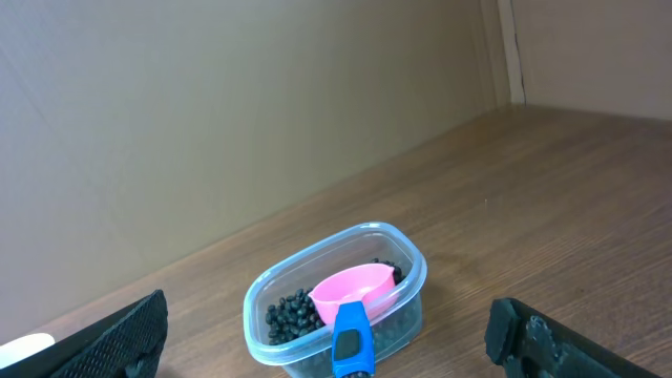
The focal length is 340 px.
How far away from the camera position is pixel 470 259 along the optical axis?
1.173 feet

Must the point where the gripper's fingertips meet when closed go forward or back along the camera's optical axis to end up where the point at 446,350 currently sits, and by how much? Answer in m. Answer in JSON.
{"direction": "forward", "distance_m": 0.184}

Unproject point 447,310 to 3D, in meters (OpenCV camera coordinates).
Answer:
(0.106, 0.112, 0.312)

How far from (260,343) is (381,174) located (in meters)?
0.414

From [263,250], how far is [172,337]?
0.558 feet

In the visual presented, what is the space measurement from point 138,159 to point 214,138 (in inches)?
4.94

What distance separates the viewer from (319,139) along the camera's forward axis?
61.8cm

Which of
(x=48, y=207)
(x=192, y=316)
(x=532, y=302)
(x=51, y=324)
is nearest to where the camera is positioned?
(x=532, y=302)

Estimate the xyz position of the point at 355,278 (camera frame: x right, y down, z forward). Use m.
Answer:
(0.020, 0.078, 0.296)

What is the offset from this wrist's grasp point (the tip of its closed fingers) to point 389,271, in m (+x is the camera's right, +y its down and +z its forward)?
(0.047, 0.035, 0.190)

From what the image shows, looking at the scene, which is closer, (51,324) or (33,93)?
(33,93)

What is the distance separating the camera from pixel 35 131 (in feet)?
1.647

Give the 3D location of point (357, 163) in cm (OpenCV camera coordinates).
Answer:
(4.8, -4.8, 65.2)

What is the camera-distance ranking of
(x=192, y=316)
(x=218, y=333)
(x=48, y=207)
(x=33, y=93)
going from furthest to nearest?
(x=48, y=207), (x=33, y=93), (x=192, y=316), (x=218, y=333)

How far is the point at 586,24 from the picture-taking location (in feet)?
1.642

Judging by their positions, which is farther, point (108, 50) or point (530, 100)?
point (530, 100)

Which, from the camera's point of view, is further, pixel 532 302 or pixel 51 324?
pixel 51 324

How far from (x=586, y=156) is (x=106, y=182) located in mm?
706

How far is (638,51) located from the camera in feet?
1.477

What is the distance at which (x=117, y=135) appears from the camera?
53.1 centimetres

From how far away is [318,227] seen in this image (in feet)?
1.756

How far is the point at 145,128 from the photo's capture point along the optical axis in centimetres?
53.8

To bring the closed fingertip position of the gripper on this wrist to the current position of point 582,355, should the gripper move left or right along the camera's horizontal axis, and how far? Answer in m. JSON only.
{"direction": "right", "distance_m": 0.047}

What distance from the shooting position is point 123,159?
0.544 metres

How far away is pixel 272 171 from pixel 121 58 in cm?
28.6

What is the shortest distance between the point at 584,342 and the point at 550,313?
252 mm

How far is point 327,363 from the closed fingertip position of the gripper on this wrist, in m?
0.189
